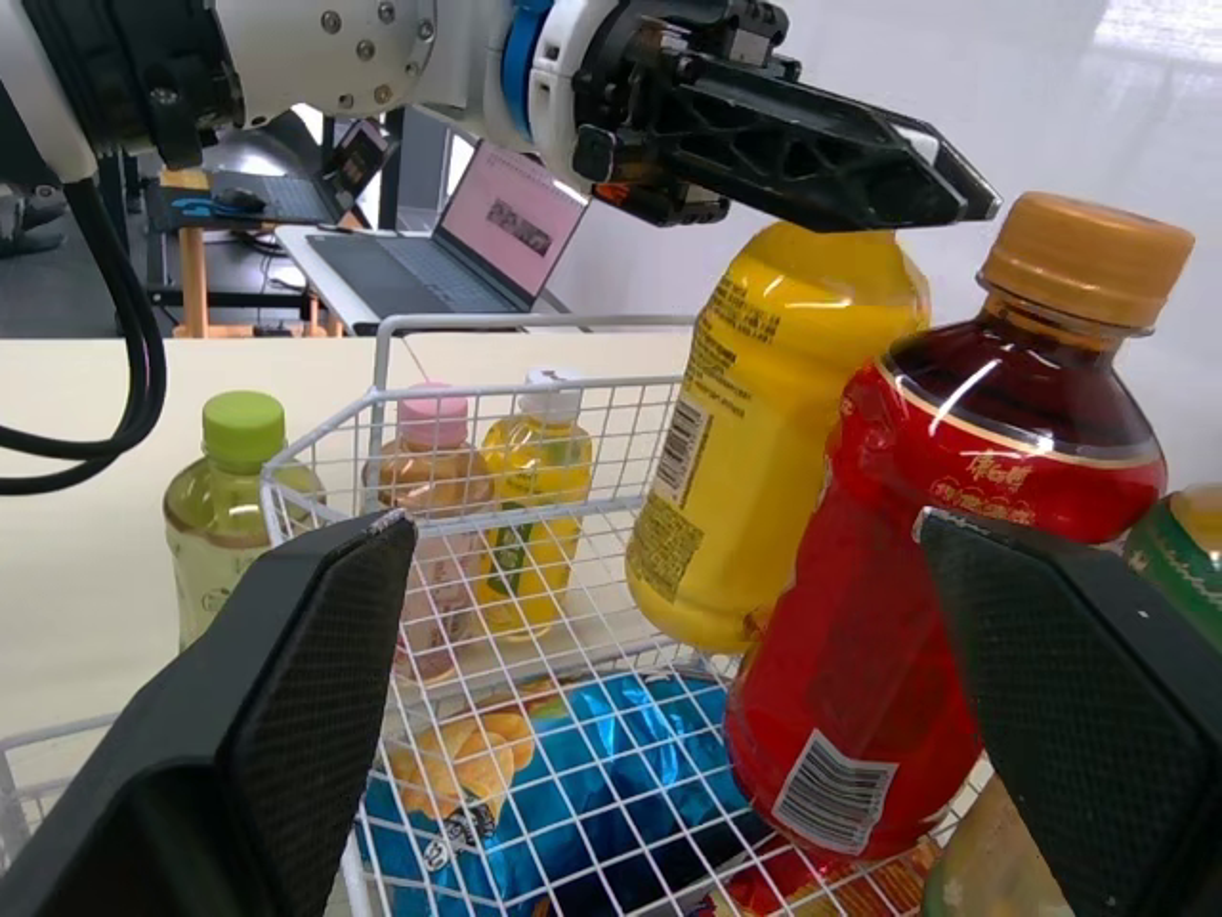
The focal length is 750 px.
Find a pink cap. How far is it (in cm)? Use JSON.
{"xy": [443, 430], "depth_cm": 32.8}
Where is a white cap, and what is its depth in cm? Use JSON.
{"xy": [548, 405], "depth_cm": 36.3}
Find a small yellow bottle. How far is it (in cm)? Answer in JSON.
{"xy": [537, 449], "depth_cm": 37.3}
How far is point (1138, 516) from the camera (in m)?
0.134
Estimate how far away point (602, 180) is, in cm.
20.0
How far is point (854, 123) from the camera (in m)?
0.155
